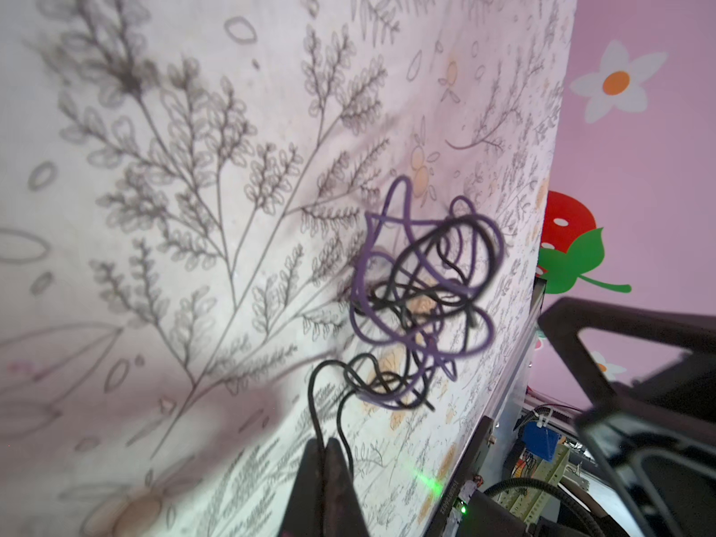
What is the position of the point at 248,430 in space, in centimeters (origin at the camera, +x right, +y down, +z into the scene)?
(-3.4, 4.7, 8.7)

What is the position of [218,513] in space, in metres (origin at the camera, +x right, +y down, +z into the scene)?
(-0.043, 0.071, 0.085)

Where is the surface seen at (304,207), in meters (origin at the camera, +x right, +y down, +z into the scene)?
(-0.016, -0.016, 0.086)

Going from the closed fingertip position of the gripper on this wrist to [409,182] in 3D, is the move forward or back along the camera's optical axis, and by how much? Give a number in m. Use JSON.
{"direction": "forward", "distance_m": 0.036}

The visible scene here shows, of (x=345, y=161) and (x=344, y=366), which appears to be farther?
(x=344, y=366)

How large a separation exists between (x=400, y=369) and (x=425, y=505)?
192 millimetres

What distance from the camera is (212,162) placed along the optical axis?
0.06 metres

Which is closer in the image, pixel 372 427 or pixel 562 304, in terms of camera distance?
pixel 562 304

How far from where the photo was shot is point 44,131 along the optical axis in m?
0.04

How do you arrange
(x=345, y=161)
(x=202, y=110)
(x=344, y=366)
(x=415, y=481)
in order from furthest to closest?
(x=415, y=481) → (x=344, y=366) → (x=345, y=161) → (x=202, y=110)

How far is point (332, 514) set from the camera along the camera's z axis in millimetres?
62

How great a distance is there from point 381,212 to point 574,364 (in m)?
0.10

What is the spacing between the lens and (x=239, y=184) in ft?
0.23

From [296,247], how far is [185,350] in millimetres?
39

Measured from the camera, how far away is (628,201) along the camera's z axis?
1.185 ft

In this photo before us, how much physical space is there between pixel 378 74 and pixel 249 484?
0.429 ft

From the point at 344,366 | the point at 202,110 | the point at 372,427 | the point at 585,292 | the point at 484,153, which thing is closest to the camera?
the point at 202,110

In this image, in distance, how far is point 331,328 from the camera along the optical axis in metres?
0.11

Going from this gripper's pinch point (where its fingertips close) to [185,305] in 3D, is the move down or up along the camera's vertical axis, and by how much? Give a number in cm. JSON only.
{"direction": "up", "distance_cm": 4.7}

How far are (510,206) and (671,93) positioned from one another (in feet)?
0.61

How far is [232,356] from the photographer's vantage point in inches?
3.03

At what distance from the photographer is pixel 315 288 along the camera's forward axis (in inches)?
3.83

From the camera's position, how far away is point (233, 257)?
7.1 cm

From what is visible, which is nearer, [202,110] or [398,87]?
[202,110]

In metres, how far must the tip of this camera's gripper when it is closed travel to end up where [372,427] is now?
0.07

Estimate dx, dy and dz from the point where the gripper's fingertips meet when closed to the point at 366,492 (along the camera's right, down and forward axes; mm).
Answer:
(16, 64, 76)
